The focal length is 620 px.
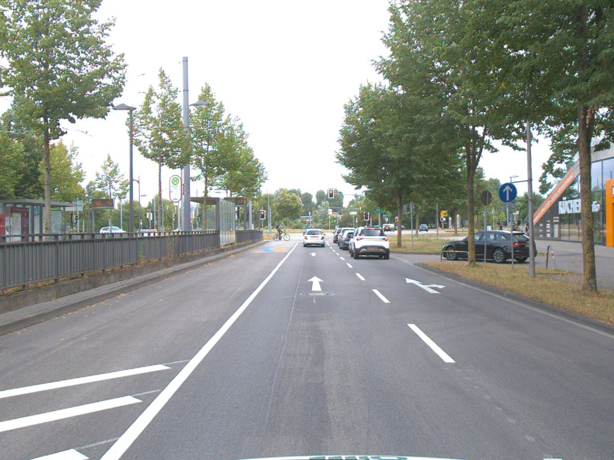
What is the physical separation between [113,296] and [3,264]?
11.5 ft

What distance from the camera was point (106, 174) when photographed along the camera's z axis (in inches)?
2079

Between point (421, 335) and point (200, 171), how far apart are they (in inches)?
995

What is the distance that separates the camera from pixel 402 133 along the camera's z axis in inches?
888

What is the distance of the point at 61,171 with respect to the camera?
1667 inches

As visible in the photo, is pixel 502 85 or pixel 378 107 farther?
pixel 378 107

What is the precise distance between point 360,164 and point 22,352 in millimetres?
37344

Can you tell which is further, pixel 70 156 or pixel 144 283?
pixel 70 156

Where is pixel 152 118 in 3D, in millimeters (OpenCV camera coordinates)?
(-5797, -3995, 23458)

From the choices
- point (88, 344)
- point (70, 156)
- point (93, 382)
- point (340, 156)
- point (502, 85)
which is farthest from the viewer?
point (340, 156)

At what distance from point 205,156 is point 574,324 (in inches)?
972

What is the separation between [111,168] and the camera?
53211mm

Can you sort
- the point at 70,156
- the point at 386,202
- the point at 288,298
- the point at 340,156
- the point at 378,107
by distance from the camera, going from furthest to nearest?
1. the point at 386,202
2. the point at 340,156
3. the point at 70,156
4. the point at 378,107
5. the point at 288,298

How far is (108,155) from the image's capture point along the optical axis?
53.4 m

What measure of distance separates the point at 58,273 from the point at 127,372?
674 cm

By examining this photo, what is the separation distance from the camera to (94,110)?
1366 cm

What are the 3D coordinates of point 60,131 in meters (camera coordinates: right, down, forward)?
(-5.52, -2.11, 14.05)

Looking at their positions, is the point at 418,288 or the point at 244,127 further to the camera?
the point at 244,127

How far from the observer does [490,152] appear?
24.2m

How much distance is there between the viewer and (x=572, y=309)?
37.2 ft

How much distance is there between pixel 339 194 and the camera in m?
71.2

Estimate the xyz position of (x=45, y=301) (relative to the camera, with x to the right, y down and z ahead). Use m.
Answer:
(-4.84, 1.27, 11.64)

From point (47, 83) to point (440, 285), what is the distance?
11129 mm
